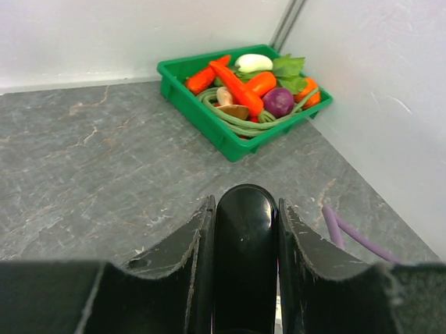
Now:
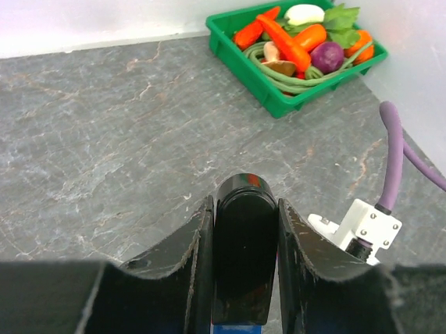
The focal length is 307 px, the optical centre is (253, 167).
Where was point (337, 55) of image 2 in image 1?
[288, 99]
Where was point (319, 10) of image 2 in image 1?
[267, 59]
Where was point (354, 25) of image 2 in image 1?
[300, 73]
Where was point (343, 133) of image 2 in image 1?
[299, 174]
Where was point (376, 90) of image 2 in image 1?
[326, 133]
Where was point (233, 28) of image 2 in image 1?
[186, 74]
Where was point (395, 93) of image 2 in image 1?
[343, 135]
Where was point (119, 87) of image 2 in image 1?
[59, 132]
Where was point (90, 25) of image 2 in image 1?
[28, 67]
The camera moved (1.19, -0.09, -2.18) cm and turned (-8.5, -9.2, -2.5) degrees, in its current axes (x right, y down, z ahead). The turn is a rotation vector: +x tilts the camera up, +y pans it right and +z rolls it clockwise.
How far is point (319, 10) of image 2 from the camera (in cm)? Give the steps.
In image 1: (267, 59)
Lens distortion: small
Without the rotation = (267, 59) rotated by (8.5, 9.2, 2.5) degrees = (326, 3)
Shift in x = 326 − 319 = 7 px, too small to triangulate
Estimated depth ≈ 72.7 cm
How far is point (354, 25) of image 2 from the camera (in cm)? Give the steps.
In image 1: (300, 73)
Lens distortion: small
Without the rotation = (300, 73) rotated by (8.5, 9.2, 2.5) degrees = (362, 19)
Shift in x = 362 − 354 = 8 px, too small to triangulate
Estimated depth ≈ 74.7 cm
